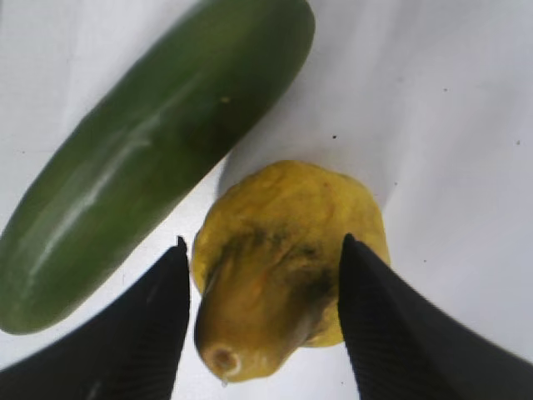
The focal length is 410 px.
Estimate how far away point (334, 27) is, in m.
0.15
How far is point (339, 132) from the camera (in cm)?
16.6
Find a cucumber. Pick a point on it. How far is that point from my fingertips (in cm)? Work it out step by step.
Where the fingertips would meet: at (264, 270), depth ≈ 12.1 cm
Cucumber: at (211, 77), depth ≈ 12.1 cm
Ahead = object depth - fingertip depth = 12.1 - 12.1 = 0.0 cm
Right of the fingertips ≈ -1.6 cm
Down from the fingertips ≈ -5.7 cm
Straight-line distance = √(ahead² + right² + down²) = √(0.0² + (-1.6)² + (-5.7)²) = 5.9 cm
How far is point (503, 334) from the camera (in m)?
0.20
